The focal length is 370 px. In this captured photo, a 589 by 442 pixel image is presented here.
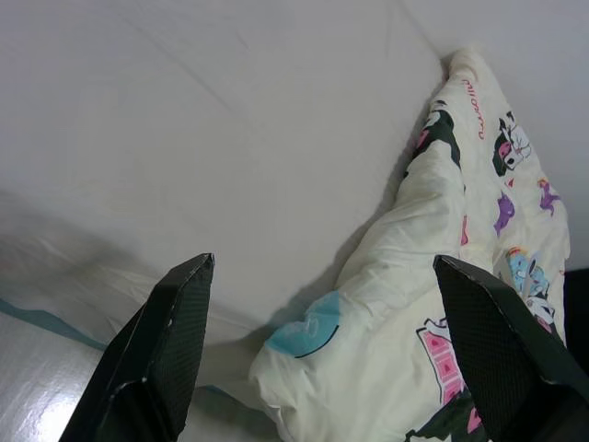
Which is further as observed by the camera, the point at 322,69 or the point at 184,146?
the point at 322,69

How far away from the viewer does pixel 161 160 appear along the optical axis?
309 millimetres

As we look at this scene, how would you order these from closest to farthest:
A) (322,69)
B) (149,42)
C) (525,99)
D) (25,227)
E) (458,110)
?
(25,227) < (149,42) < (322,69) < (458,110) < (525,99)

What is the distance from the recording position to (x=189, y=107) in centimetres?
34.2

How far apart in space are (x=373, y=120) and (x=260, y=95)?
8.01 inches

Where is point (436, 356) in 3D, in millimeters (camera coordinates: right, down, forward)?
(159, 167, 405)

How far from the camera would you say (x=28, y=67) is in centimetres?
26.5

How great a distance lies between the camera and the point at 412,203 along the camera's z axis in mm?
455

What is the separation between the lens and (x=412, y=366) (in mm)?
380

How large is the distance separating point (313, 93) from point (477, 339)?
425mm

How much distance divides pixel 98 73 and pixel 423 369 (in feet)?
1.418

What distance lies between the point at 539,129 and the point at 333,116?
2.426 ft

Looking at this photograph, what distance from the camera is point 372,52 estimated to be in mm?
609

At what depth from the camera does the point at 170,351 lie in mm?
73

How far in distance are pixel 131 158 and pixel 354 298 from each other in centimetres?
23.4

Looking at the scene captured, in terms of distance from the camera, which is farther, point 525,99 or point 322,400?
point 525,99

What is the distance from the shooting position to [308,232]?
0.390 m

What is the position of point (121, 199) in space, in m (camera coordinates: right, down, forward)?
(-0.141, -0.010, 0.281)

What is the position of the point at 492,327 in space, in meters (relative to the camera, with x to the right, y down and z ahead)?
(0.043, 0.026, 0.079)

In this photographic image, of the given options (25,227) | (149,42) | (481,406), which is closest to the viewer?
(481,406)

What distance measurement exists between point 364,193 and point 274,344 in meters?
0.238

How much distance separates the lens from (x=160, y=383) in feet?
0.223

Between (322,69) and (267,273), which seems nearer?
(267,273)
